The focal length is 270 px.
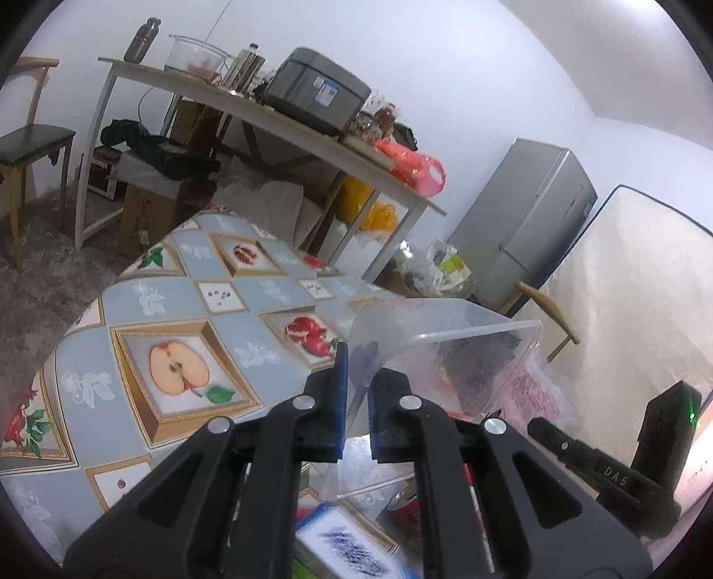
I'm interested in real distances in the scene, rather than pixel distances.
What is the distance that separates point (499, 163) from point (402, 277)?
4.500ft

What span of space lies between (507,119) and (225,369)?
244.3 centimetres

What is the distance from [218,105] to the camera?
0.520 metres

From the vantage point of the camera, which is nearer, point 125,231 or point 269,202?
point 125,231

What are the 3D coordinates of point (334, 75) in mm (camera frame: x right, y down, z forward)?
(-60, -542, 560)

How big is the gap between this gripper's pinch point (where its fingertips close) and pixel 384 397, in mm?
50

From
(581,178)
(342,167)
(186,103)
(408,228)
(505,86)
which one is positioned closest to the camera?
(342,167)

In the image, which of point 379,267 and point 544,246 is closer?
point 379,267

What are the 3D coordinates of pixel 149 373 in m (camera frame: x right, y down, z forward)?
(-0.201, 0.086, 0.197)

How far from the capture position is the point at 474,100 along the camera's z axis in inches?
63.84

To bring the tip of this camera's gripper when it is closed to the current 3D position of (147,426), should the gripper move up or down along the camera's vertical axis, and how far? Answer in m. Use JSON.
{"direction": "down", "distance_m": 0.087}

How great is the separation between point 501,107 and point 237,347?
2398 mm

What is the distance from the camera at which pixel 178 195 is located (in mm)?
768

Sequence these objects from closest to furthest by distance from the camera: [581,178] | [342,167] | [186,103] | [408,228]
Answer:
1. [342,167]
2. [408,228]
3. [186,103]
4. [581,178]

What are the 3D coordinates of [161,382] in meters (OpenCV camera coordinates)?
(-0.187, 0.095, 0.200)

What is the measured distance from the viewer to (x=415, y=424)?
2.71 inches

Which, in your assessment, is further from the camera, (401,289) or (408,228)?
(401,289)

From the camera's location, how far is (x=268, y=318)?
0.376 metres

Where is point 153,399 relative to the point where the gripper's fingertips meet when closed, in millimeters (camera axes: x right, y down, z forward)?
(-186, 70, 50)

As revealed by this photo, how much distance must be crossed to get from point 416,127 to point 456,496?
2099 millimetres

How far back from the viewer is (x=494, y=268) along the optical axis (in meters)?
1.651

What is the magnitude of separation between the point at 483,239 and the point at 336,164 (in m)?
1.494

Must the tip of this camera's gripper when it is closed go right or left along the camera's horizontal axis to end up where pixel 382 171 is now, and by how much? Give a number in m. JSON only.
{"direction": "right", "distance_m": 0.060}

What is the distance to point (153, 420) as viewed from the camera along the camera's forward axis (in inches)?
6.54

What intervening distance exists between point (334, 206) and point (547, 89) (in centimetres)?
225.7

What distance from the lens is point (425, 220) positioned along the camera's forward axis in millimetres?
2114

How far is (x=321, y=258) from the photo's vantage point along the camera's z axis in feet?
5.145
